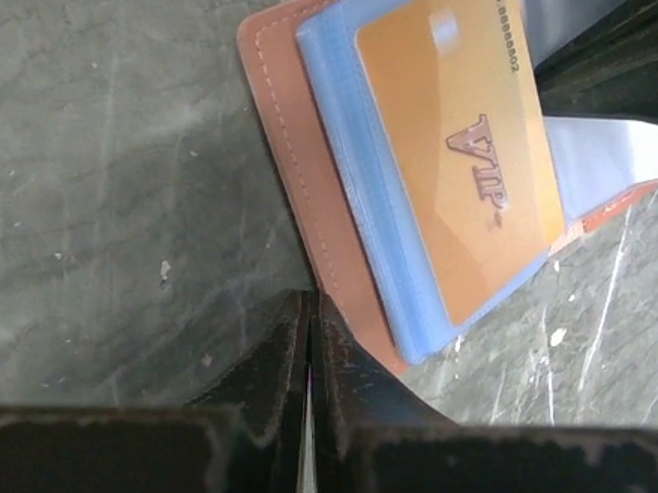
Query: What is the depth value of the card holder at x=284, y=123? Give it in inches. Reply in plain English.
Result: The z-distance from the camera to the card holder at x=284, y=123 is 5.3 inches.
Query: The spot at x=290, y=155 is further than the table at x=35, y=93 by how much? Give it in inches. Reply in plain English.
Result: The spot at x=290, y=155 is more remote from the camera than the table at x=35, y=93 by 1.2 inches.
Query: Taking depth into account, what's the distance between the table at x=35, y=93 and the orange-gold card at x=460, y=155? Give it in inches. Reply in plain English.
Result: The 3D distance between the table at x=35, y=93 and the orange-gold card at x=460, y=155 comes to 3.9 inches.
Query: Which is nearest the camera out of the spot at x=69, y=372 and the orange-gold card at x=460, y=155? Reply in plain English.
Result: Comparing the spot at x=69, y=372 with the orange-gold card at x=460, y=155, the nearer to the camera is the spot at x=69, y=372.
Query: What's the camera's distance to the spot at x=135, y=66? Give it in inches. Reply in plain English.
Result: Measured from the camera, the spot at x=135, y=66 is 4.6 inches away.
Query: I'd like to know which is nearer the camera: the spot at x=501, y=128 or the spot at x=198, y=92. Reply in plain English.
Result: Weighing the spot at x=501, y=128 against the spot at x=198, y=92 for camera distance, the nearer is the spot at x=198, y=92.
